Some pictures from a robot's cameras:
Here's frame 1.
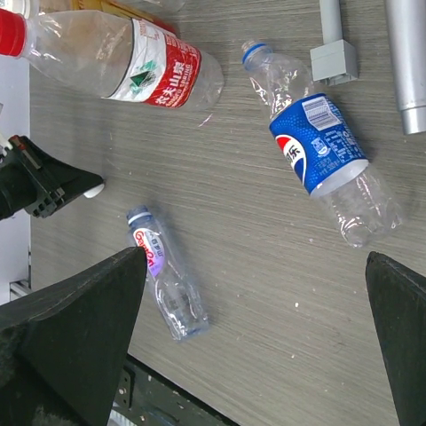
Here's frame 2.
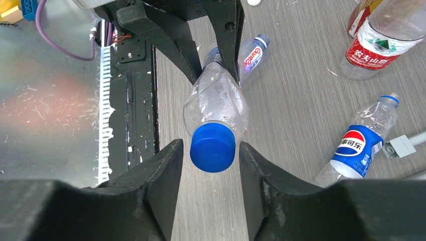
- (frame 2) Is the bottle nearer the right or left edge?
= right
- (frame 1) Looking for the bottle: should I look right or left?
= right
